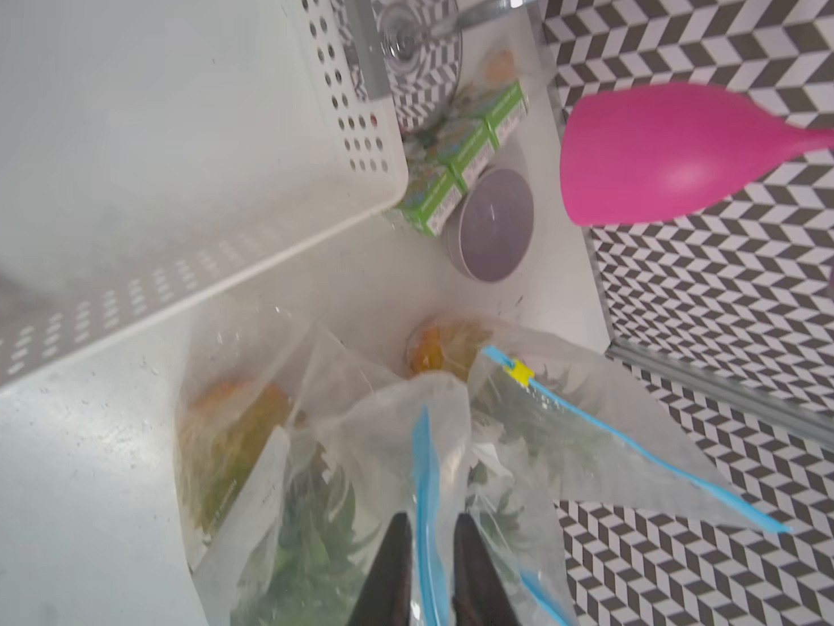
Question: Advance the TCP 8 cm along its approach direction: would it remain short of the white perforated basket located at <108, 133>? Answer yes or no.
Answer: Yes.

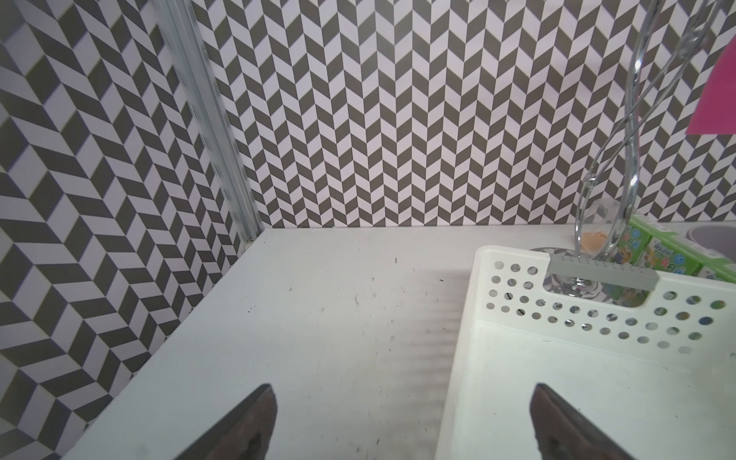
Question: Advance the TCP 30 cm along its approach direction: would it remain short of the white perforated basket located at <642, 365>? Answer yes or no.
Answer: No.

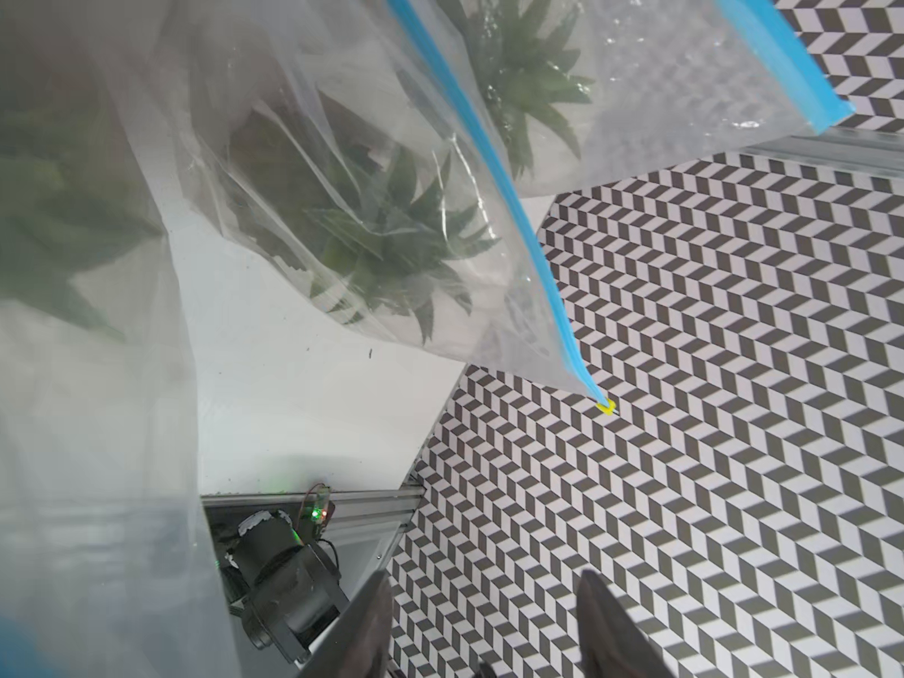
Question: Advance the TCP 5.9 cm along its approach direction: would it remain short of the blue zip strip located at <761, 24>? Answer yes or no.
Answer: Yes.

